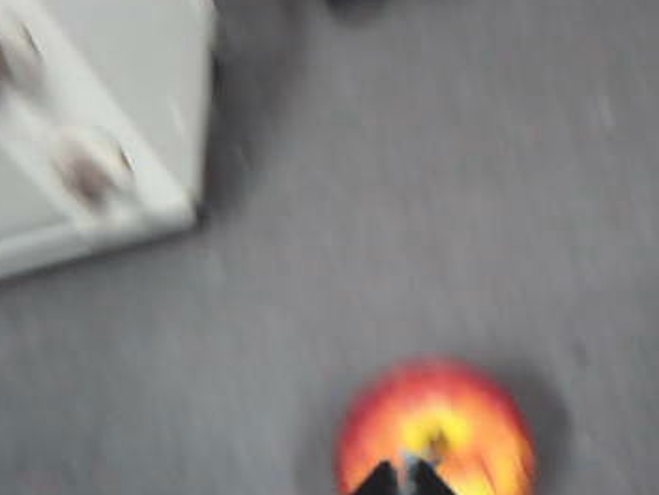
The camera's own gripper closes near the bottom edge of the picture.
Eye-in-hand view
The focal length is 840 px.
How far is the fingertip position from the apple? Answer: 0.162 meters.
